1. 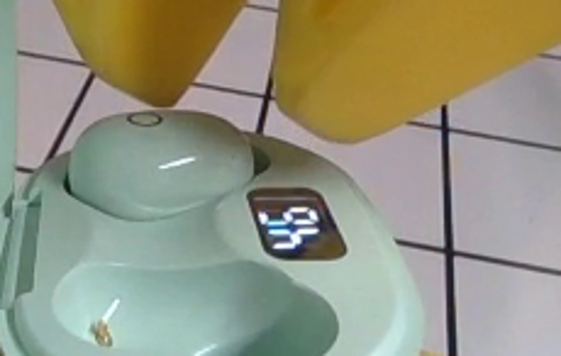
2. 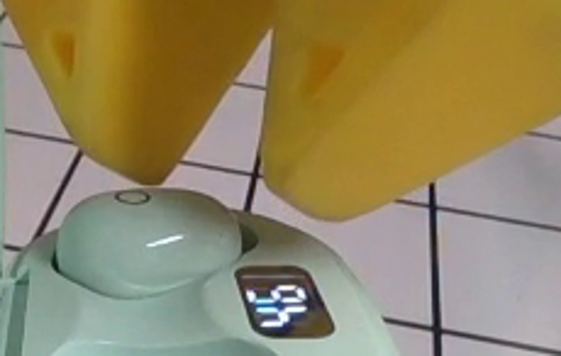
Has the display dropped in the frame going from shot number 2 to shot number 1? no
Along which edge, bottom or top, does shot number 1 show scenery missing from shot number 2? bottom
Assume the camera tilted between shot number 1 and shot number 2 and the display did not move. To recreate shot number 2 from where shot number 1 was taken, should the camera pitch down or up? up
